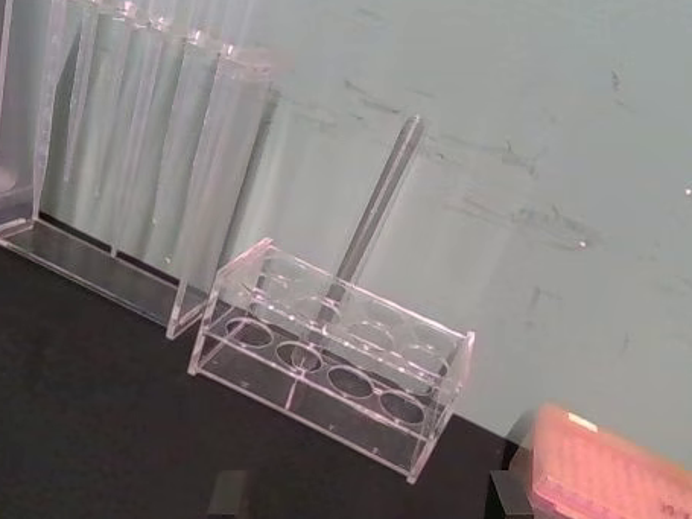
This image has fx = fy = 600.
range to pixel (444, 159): 38.0 centimetres
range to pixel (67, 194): 46.8 centimetres
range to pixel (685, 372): 37.8 centimetres
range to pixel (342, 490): 32.3 centimetres
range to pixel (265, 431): 34.2 centimetres
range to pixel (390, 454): 35.7 centimetres
